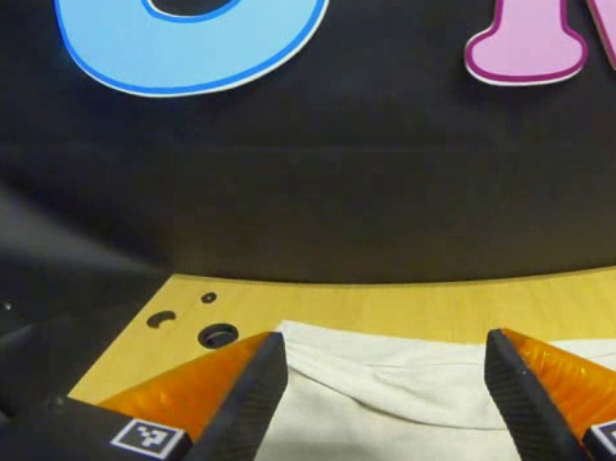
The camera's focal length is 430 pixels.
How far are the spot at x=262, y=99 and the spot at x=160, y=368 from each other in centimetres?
39.3 cm.
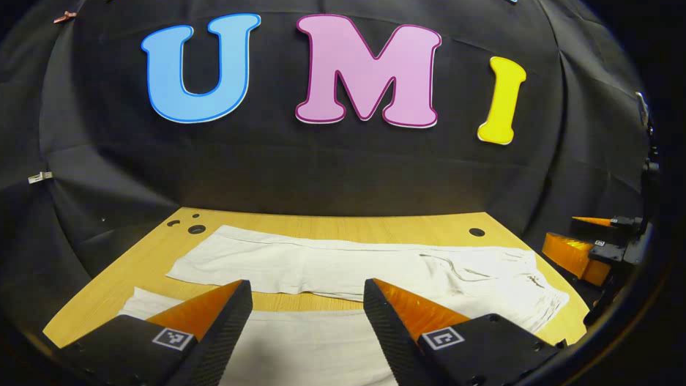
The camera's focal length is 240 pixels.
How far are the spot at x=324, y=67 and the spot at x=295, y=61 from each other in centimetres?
6.8 cm.
